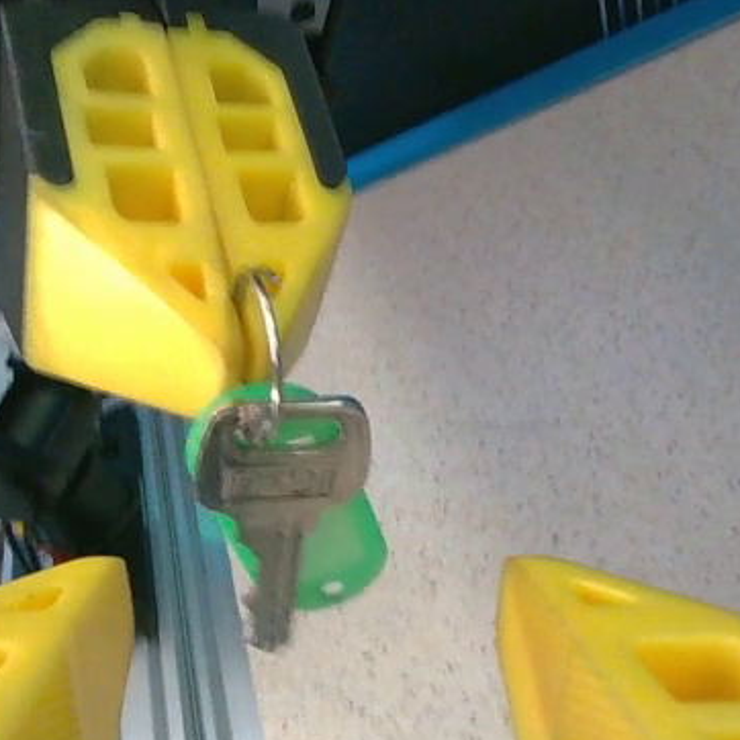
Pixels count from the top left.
offset fingertips→the silver key @ (279, 487), gripper frame, all three axes
Answer:
Left: 0.5 centimetres, up: 0.0 centimetres, forward: 2.0 centimetres.
Is 1 centimetre more than the distance from the fingertips to the green key tag @ (346, 552)? Reply YES or NO.
Answer:
NO.
